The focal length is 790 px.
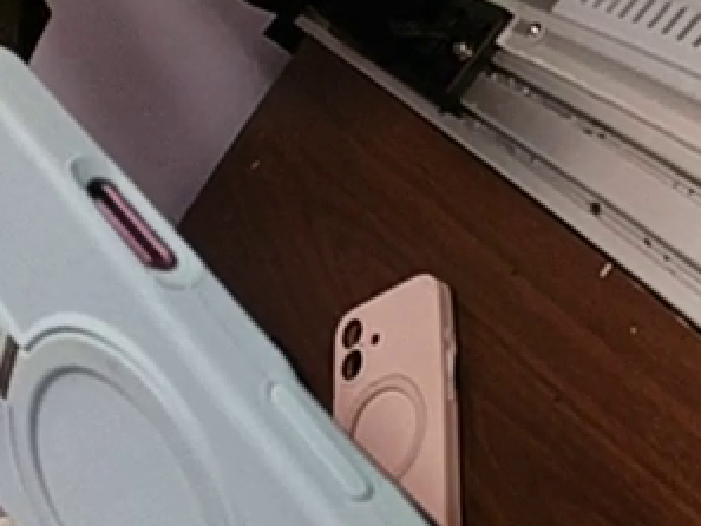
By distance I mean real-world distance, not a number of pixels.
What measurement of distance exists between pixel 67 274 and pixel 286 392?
37 mm

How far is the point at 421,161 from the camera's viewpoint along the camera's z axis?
1.486 ft

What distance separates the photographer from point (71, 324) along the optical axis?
0.365ft

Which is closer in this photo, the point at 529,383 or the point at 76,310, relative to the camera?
the point at 76,310

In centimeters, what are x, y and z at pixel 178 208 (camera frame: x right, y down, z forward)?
(-16.6, -5.3, 75.4)

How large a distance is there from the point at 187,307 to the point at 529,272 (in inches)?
10.64

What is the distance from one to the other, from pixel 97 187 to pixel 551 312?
0.836 feet

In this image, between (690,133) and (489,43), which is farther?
(489,43)

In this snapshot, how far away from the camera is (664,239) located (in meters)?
0.303

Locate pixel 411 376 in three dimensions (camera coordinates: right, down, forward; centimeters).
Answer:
(2.8, 5.3, 36.7)

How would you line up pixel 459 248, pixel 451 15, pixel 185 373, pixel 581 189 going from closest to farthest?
pixel 185 373 → pixel 581 189 → pixel 459 248 → pixel 451 15

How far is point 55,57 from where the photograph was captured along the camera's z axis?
2.129 feet

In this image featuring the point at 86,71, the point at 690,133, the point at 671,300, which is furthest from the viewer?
the point at 86,71

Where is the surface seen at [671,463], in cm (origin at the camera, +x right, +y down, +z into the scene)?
(11.4, 7.1, 26.0)

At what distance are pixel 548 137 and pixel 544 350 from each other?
0.370ft

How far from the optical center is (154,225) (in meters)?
0.111

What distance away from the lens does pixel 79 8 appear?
637 millimetres

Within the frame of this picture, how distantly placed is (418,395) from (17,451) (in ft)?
0.813

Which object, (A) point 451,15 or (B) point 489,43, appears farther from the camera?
(A) point 451,15

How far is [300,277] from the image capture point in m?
0.500

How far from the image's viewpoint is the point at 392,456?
35.5cm

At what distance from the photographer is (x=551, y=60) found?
1.320ft

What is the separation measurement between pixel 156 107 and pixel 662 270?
1.716 ft
